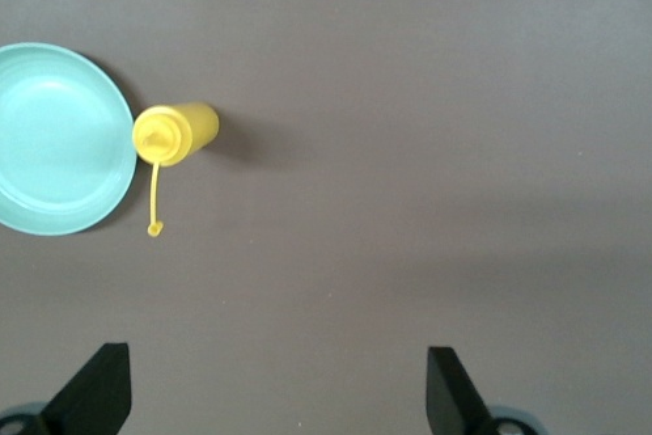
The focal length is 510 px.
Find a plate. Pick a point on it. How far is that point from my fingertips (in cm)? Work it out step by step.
Where the fingertips would meet: at (282, 357), depth ≈ 16.4 cm
Plate: at (38, 125), depth ≈ 53.3 cm
Ahead = object depth − fingertip depth = 53.3 − 16.4 = 36.9 cm
Right of the fingertips ≈ -28.3 cm
Down from the fingertips ≈ -11.0 cm
Straight-line distance = √(ahead² + right² + down²) = √(36.9² + (-28.3)² + (-11.0)²) = 47.8 cm
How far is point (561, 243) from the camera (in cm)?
56.3
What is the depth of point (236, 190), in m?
0.551
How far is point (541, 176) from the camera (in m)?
0.549
